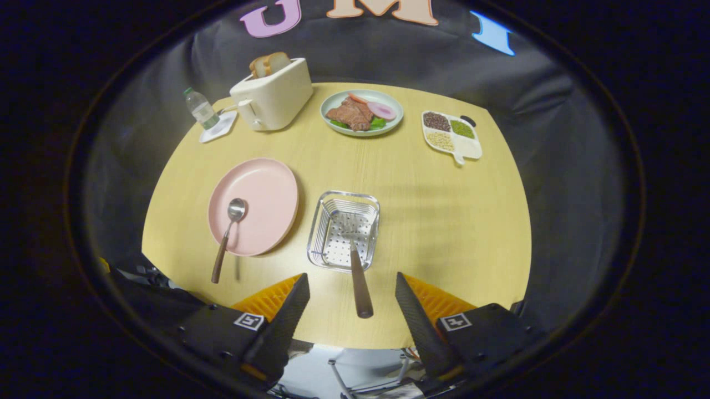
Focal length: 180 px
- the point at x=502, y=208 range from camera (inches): 13
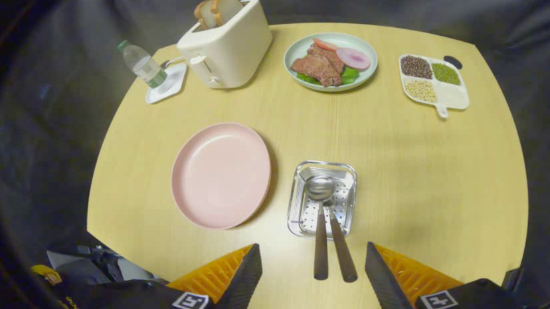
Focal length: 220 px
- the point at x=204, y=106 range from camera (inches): 19
